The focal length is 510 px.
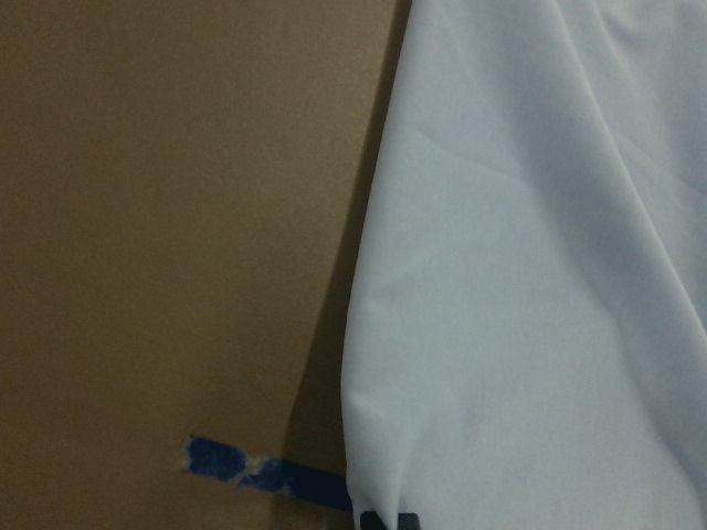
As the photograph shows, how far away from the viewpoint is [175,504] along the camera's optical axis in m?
0.147

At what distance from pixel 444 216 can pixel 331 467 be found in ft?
0.318

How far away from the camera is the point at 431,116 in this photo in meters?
0.190

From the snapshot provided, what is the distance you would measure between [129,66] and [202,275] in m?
0.063

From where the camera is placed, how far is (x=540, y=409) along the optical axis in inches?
8.26

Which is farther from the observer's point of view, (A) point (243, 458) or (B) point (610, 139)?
(B) point (610, 139)

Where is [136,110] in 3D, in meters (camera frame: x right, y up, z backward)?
(-0.062, 0.045, -0.146)

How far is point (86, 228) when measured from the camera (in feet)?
0.456

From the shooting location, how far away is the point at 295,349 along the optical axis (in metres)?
0.165

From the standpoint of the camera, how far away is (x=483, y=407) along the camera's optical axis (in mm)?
196

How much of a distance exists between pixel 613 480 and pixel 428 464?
0.339 ft

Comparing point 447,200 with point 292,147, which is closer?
point 292,147

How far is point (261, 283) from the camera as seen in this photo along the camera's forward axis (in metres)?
0.160

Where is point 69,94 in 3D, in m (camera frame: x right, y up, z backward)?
(-0.077, 0.047, -0.138)

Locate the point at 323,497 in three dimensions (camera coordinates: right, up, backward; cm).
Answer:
(-1.0, -7.5, -16.8)

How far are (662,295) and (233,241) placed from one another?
0.195 meters

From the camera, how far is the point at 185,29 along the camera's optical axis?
15.3 centimetres

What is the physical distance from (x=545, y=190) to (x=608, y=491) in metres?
0.134

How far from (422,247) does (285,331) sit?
0.193 ft

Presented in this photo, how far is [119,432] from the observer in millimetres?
141

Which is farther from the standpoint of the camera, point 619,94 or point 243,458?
point 619,94

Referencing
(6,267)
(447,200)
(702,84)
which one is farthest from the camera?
(702,84)

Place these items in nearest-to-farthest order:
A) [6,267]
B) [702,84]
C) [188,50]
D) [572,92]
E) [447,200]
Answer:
[6,267], [188,50], [447,200], [572,92], [702,84]
